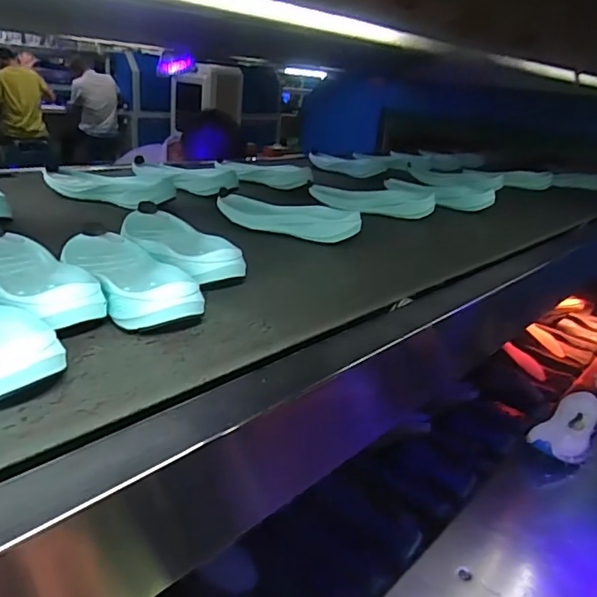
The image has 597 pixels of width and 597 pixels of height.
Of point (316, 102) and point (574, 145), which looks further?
point (316, 102)

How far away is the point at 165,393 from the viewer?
35.7 cm

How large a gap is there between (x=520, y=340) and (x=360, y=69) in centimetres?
96.7

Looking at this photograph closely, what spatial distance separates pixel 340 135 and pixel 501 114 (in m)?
0.551

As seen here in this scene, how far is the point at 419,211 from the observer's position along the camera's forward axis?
899mm

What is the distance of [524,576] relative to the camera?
0.789 meters

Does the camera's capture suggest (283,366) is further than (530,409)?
No

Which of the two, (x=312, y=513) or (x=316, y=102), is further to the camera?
(x=316, y=102)

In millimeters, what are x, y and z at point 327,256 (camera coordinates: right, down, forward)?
(37, -55, 687)

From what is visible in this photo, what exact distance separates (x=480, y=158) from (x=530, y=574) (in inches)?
50.27

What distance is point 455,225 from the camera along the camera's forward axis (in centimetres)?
90.7

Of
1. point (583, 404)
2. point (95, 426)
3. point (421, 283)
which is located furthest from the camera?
point (583, 404)

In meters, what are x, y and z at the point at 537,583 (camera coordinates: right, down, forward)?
(0.355, 0.423, 0.787)

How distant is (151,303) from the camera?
414 mm

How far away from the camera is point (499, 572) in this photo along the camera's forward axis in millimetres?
760

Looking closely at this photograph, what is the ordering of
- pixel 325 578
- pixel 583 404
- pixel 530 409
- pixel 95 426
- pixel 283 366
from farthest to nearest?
pixel 530 409
pixel 583 404
pixel 325 578
pixel 283 366
pixel 95 426

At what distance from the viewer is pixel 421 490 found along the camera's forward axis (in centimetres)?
91.7

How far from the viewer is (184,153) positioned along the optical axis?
1.503 m

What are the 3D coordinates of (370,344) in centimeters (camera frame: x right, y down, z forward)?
(5.9, 3.7, 43.1)

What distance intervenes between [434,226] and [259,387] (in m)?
0.614

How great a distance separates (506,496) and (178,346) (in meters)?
0.889

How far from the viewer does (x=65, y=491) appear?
25.5 centimetres

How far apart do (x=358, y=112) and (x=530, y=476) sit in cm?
124.4
